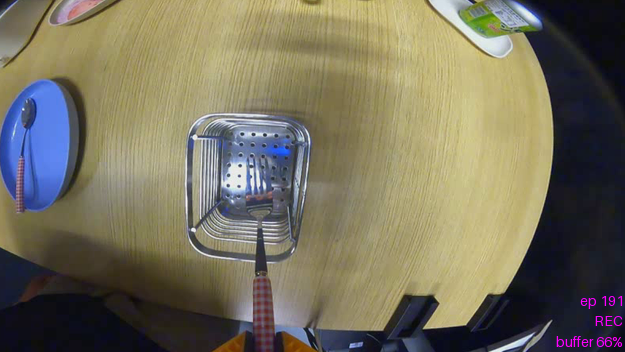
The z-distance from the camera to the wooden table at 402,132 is 265 millimetres.
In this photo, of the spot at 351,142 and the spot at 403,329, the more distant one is the spot at 403,329.
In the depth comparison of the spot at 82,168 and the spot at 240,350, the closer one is the spot at 240,350.
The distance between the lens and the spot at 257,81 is 243 millimetres.
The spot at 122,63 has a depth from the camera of 221 millimetres.
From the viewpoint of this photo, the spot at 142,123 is 236 millimetres away.
